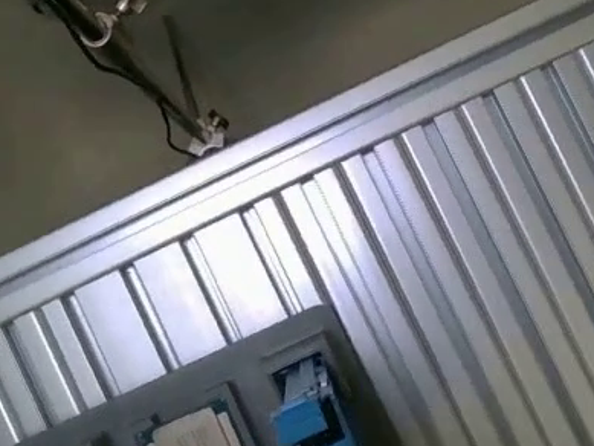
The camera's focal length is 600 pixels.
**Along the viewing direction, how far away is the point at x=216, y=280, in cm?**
35.4cm

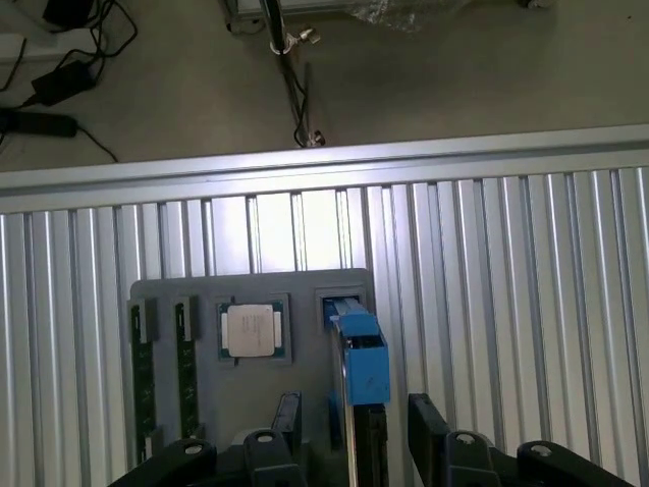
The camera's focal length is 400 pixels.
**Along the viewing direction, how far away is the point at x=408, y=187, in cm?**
34.9cm

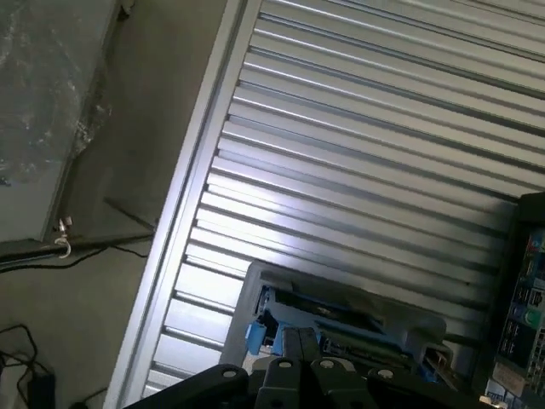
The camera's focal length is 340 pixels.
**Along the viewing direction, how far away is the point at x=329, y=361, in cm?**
11.0cm

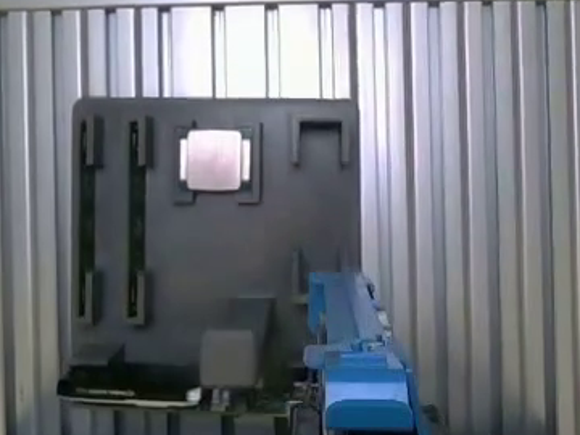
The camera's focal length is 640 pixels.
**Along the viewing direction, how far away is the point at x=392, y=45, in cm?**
45.3cm

